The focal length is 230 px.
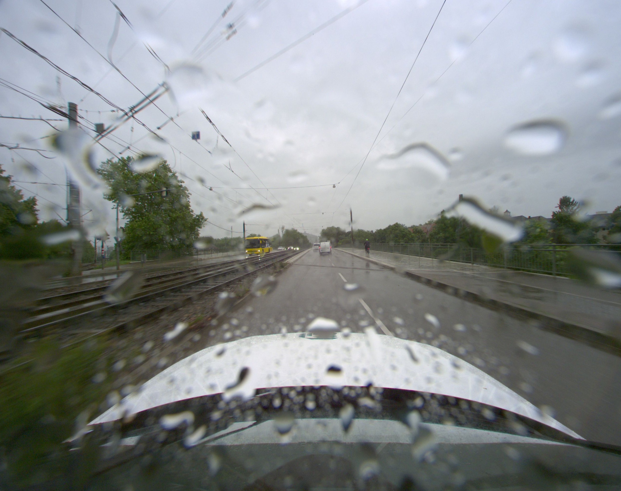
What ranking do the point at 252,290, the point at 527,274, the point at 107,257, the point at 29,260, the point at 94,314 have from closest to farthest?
the point at 94,314
the point at 252,290
the point at 527,274
the point at 107,257
the point at 29,260

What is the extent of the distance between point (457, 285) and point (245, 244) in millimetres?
36223

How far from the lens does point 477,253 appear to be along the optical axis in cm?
1310

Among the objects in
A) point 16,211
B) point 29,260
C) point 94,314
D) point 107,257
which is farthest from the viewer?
point 29,260

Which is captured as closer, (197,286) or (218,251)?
(197,286)

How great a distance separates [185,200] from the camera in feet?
119

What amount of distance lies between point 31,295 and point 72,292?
3.04ft

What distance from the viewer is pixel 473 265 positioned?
12.9m

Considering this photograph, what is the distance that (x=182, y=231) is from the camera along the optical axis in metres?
32.0

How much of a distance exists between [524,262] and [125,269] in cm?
2543

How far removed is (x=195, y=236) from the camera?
36.0 meters

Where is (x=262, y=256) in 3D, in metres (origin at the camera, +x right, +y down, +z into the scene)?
(-7.39, 1.74, 32.92)

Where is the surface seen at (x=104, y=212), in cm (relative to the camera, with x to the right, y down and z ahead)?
(-1795, -269, 1987)

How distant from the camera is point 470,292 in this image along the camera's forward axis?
265 inches

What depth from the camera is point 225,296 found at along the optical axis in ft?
22.7

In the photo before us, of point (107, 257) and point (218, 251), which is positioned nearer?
point (107, 257)

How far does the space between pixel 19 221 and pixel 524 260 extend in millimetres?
52568

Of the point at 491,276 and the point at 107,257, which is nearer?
the point at 491,276

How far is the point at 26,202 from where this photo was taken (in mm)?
31423

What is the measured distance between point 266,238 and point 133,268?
2643cm

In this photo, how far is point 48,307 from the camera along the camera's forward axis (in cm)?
661

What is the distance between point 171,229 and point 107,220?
461 inches

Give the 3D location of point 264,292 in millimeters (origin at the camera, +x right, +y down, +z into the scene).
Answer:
(-1674, 1607, 7794)
